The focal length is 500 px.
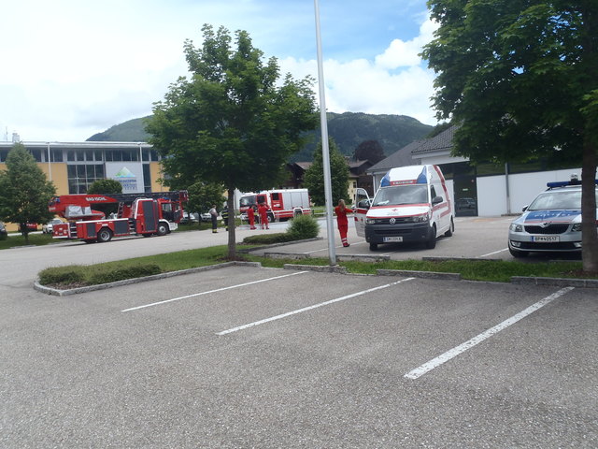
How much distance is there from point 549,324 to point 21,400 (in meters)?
5.75

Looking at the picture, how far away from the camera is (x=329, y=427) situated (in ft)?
12.0

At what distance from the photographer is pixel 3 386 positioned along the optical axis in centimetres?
496

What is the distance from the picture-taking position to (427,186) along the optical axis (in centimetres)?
1543

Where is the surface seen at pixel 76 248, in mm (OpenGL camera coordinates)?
(-11495, -1229, -25938)

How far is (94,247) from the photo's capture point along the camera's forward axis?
2556cm

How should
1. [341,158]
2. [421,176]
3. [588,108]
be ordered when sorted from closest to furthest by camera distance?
[588,108]
[421,176]
[341,158]

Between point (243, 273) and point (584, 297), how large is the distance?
7489 mm

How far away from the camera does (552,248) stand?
10227 mm

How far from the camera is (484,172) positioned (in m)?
30.5

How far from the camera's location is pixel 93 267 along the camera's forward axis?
12875 millimetres

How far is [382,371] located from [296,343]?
4.55 feet

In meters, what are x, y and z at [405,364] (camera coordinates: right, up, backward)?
(1.03, -1.36, -4.89)

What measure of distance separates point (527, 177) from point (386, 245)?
16.6 m

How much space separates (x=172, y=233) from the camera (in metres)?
35.0

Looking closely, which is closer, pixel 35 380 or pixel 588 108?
pixel 35 380

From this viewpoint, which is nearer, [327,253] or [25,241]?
[327,253]

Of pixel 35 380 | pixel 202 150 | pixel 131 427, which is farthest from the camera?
pixel 202 150

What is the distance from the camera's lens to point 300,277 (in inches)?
436

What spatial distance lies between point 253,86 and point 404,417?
11497 millimetres

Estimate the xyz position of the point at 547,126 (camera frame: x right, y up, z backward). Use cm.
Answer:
(419, 165, -848)

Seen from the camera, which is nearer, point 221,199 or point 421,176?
point 421,176

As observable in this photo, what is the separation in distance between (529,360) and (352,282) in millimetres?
5187
